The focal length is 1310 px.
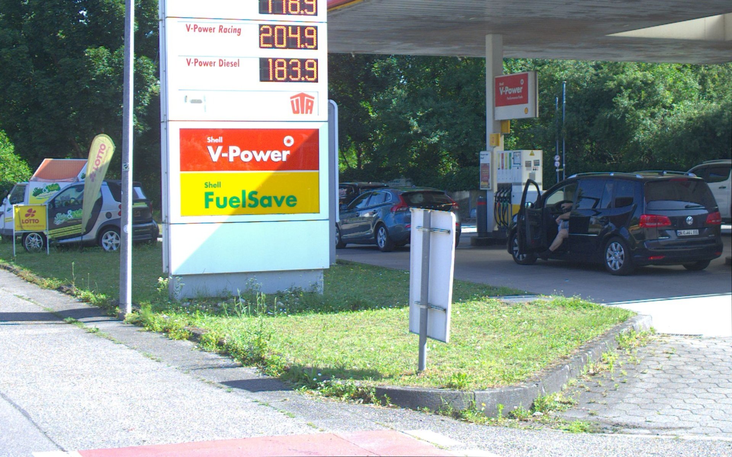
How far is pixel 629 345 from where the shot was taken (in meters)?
12.6

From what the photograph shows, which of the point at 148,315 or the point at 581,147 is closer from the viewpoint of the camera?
the point at 148,315

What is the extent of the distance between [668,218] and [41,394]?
40.3 ft

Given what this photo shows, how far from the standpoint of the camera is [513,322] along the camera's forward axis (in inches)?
548

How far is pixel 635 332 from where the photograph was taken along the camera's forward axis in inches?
516

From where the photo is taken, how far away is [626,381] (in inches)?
438

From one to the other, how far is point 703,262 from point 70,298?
9.52m

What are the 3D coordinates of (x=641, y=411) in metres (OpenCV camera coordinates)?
(2.14, 1.43, 10.03)

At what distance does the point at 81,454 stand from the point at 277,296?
8.27m

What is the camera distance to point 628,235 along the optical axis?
2061cm

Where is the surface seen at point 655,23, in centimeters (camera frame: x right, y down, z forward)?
(623, -424, 2786)

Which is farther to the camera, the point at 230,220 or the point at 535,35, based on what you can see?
the point at 535,35

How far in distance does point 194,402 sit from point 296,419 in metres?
1.00

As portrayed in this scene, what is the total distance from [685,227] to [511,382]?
10.6 m

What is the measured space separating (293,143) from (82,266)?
26.8ft

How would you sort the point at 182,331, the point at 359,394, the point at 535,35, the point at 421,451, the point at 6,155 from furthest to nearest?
the point at 6,155, the point at 535,35, the point at 182,331, the point at 359,394, the point at 421,451

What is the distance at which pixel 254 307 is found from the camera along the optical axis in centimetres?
1537

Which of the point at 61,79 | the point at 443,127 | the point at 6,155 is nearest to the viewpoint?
the point at 61,79

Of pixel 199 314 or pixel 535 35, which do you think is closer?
pixel 199 314

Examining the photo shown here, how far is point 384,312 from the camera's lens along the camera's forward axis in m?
15.2

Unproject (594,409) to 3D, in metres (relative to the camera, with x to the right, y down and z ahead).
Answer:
(1.78, 1.42, 10.06)

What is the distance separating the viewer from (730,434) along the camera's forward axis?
30.3 feet

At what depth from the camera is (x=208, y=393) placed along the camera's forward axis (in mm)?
10088
